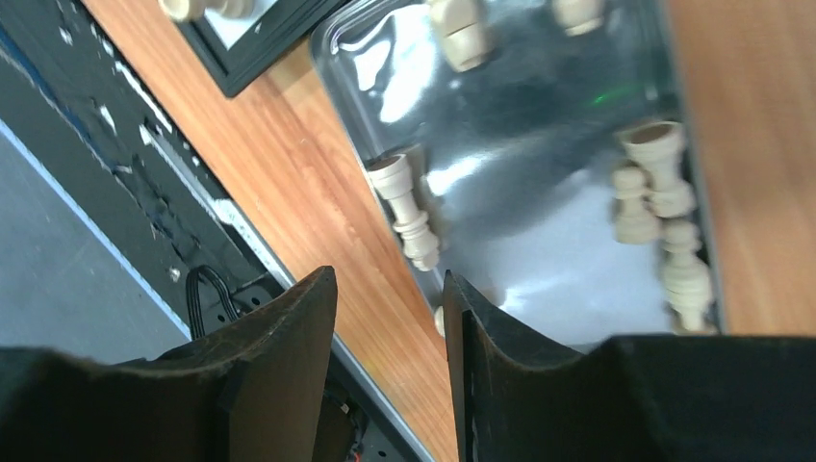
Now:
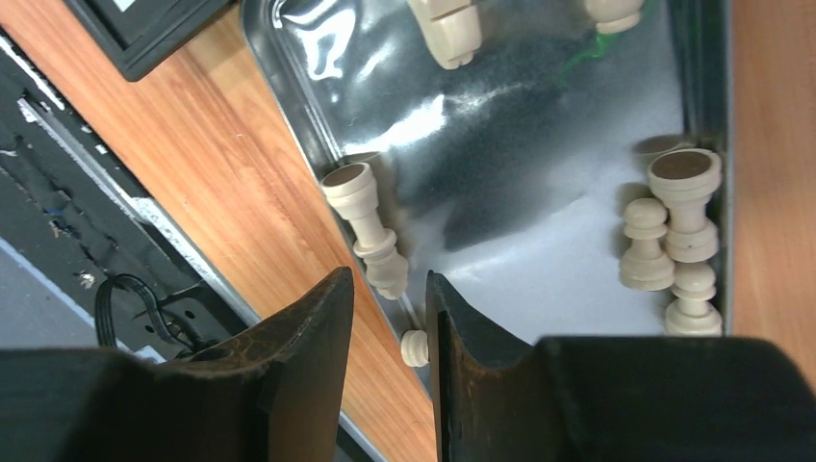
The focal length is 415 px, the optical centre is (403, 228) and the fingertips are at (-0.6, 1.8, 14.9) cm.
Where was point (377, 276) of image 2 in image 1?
[413, 250]
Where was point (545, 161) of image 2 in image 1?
[545, 145]
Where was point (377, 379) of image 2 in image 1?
[416, 361]
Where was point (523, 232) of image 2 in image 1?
[535, 207]
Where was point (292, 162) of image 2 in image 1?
[344, 159]
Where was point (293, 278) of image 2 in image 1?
[343, 263]
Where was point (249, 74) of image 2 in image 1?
[313, 91]
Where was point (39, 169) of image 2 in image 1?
[147, 181]
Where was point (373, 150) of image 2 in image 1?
[408, 144]
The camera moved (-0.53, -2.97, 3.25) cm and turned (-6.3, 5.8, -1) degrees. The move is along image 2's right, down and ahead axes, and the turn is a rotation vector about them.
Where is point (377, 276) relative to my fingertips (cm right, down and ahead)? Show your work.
Match in image 1: (413, 250)
Lens distortion: small
Without the rotation = (413, 250) rotated by (6.3, -5.8, 1) degrees = (371, 204)
Shift in y = 204 − 276 = -72 px
Pixels from centre = 204 − 228 = -24 px
Depth = (focal length × move down − pixels from centre × move ahead) / shift = (415 × (-2.97) − (-24) × 3.25) / (-72) = (-1232.55 − (-78)) / (-72) = -1154.55 / (-72) = 16.0 cm
Right of the camera = (x − centre x) × depth / focal length = (377 − 403) × 16.0 / 415 = -1.0 cm
Down from the camera = (y − centre y) × depth / focal length = (276 − 228) × 16.0 / 415 = 1.9 cm
Offset = (right, down, depth) − fingertips = (-1.0, 1.9, 16.0) − (-0.6, 1.8, 14.9) = (-0.4, 0.1, 1.1) cm
Would closing now pinch that exact spot? maybe
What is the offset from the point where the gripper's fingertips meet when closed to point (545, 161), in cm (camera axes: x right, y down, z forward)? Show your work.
Match in image 1: (545, 145)
Lens distortion: small
Without the rotation = (545, 145) rotated by (6.3, -5.8, 1) degrees = (505, 102)
Shift in y = 102 − 161 = -59 px
Pixels from centre = 102 − 228 = -126 px
Depth = (focal length × move down − pixels from centre × move ahead) / shift = (415 × (-2.97) − (-126) × 3.25) / (-59) = (-1232.55 − (-409.5)) / (-59) = -823.05 / (-59) = 13.9 cm
Right of the camera = (x − centre x) × depth / focal length = (545 − 403) × 13.9 / 415 = 4.8 cm
Down from the camera = (y − centre y) × depth / focal length = (161 − 228) × 13.9 / 415 = -2.2 cm
Offset = (right, down, depth) − fingertips = (4.8, -2.2, 13.9) − (-0.6, 1.8, 14.9) = (5.4, -4.0, -1.0) cm
Would closing now pinch that exact spot? no
